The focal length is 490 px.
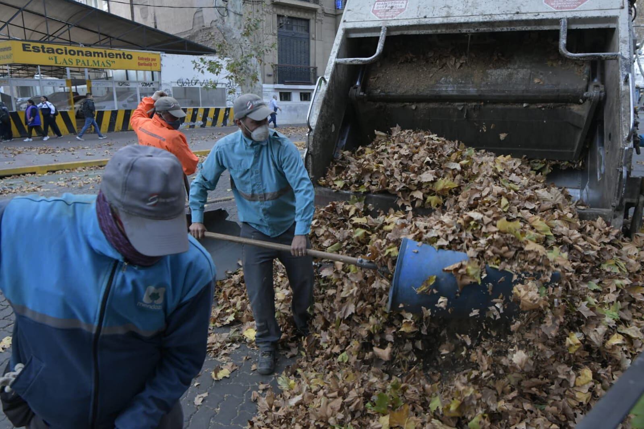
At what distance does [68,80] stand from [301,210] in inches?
680

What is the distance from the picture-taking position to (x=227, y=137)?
329cm

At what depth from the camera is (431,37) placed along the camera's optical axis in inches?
191

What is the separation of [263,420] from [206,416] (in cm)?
37

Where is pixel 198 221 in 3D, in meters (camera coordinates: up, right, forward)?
(-0.05, -0.86, 3.39)

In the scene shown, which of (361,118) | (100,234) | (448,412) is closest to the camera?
(100,234)

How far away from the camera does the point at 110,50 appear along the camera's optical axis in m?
18.1

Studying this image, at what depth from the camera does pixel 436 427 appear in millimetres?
2395

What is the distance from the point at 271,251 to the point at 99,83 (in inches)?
692

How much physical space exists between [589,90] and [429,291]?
2.72 m

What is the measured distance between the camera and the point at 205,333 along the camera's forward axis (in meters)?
1.58

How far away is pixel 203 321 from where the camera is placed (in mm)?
1541

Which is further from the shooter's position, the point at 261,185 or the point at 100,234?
the point at 261,185

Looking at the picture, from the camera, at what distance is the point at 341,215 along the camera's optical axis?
388 centimetres

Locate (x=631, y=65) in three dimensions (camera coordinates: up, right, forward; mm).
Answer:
(1150, 2387, 3738)

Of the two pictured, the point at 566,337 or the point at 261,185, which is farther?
the point at 261,185

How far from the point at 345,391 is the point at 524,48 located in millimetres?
3635

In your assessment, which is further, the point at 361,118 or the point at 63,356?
the point at 361,118

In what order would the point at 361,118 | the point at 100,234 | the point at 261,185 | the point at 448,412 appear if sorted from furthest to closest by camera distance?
1. the point at 361,118
2. the point at 261,185
3. the point at 448,412
4. the point at 100,234

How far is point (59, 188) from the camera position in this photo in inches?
352

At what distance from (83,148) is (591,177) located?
1362 cm

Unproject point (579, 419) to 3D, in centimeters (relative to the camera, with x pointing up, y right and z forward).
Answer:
(-100, 126, 237)

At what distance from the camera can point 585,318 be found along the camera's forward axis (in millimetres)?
2758
